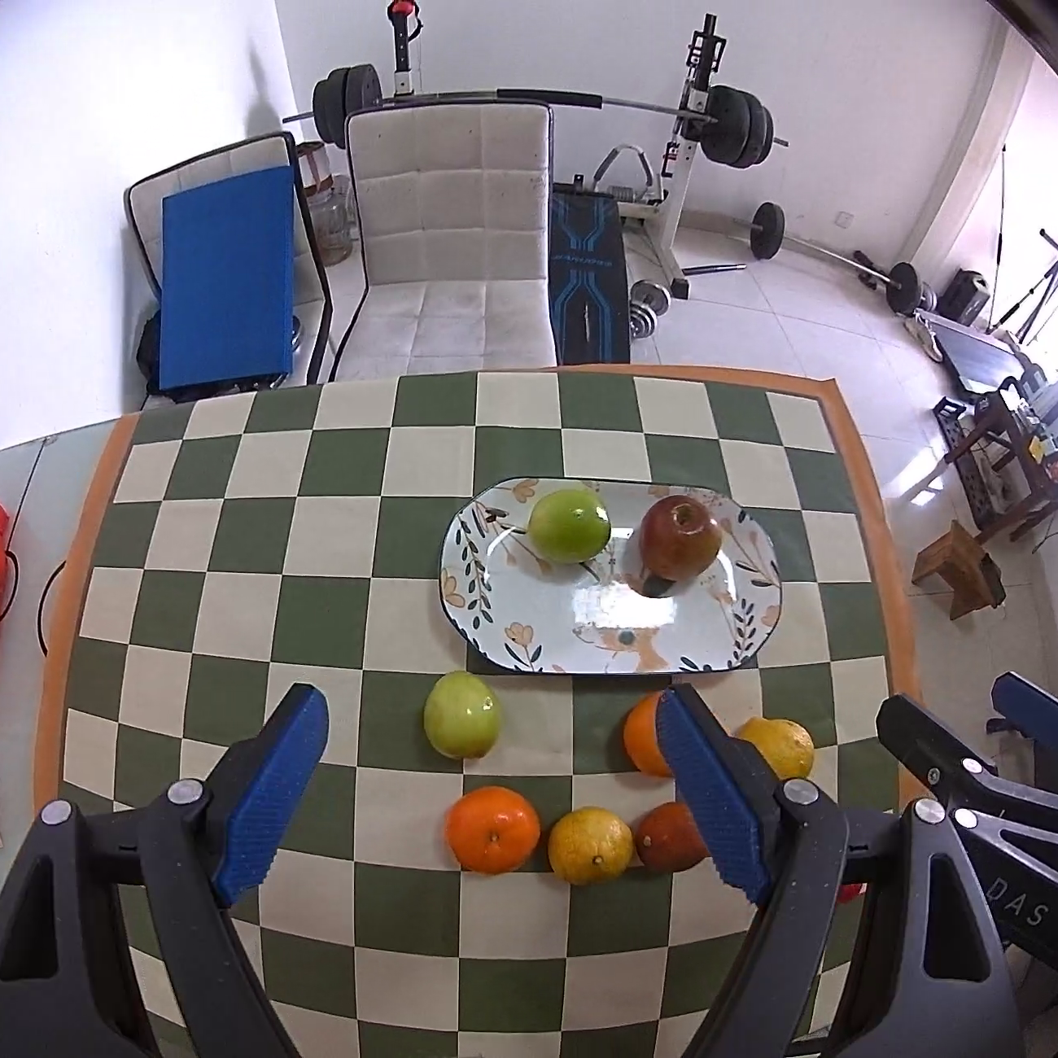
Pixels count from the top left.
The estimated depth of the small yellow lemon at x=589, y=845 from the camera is 27.4 centimeters.
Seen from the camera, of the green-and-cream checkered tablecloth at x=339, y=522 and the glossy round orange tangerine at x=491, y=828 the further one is the green-and-cream checkered tablecloth.
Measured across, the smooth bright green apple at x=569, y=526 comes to 6.0 centimeters.
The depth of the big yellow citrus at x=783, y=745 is 29.0 centimeters.
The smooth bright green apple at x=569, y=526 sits 35.8 centimeters from the camera.
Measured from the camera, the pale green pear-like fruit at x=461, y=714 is 31.4 centimeters away.
